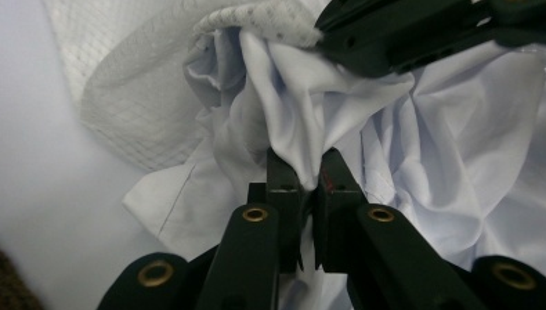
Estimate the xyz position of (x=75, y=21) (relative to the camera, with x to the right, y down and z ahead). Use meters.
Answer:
(-0.146, -0.098, 0.217)

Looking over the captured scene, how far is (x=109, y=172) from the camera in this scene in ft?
0.629

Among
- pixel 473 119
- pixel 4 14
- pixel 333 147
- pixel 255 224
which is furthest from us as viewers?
pixel 4 14

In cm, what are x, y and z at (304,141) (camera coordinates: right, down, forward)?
(0.9, -0.4, 8.4)

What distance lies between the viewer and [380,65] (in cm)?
8.6

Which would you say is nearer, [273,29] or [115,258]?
[273,29]

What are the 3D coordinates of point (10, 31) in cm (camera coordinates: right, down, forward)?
(-18.5, -8.7, 20.8)

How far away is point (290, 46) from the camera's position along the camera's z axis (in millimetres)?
84

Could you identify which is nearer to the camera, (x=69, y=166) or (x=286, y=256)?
(x=286, y=256)

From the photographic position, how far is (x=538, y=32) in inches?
2.61

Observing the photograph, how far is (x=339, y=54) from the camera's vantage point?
3.04 inches

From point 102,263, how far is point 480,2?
8.19 inches

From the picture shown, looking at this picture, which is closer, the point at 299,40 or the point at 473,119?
the point at 299,40

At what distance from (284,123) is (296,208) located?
0.082 feet

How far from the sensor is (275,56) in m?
0.084

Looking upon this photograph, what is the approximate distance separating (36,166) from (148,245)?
0.285ft

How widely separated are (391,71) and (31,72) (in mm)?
233

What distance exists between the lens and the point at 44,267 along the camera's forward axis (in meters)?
0.171

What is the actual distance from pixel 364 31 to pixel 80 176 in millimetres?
187

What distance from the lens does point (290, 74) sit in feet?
0.267

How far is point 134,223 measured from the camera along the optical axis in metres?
0.185

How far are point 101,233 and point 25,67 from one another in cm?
12.8

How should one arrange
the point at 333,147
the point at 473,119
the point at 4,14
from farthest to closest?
the point at 4,14
the point at 473,119
the point at 333,147
